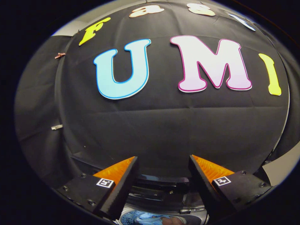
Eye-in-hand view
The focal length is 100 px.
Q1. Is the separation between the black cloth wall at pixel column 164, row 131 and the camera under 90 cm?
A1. Yes.

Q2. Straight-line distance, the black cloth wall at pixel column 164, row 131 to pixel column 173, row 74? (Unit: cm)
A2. ~27 cm.

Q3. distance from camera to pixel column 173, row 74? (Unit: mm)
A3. ~367 mm.

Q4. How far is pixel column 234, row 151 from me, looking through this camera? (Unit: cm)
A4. ~34 cm.

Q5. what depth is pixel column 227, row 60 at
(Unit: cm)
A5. ~29 cm.

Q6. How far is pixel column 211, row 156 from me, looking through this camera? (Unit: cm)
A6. ~38 cm.

